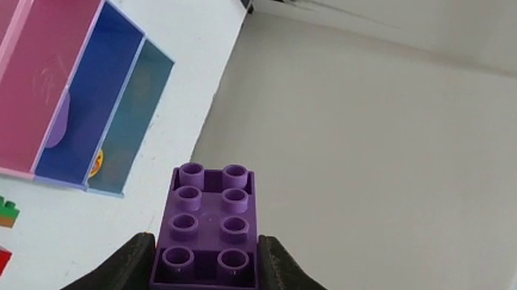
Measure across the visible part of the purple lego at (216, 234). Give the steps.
Physical span ~ 3.1 cm
Edge pixels: (160, 232), (257, 237)
Span in pixels = sqrt((257 - 160)**2 + (237 - 232)**2) = 97 px
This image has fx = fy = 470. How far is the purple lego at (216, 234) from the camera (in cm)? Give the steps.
Depth = focal length * physical span / span in pixels = 470 * 3.1 / 97 = 15.0 cm
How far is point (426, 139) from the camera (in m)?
0.794
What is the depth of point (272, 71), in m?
0.900
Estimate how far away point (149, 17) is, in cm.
58.2
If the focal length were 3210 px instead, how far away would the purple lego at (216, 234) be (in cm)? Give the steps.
Depth = focal length * physical span / span in pixels = 3210 * 3.1 / 97 = 102.6 cm
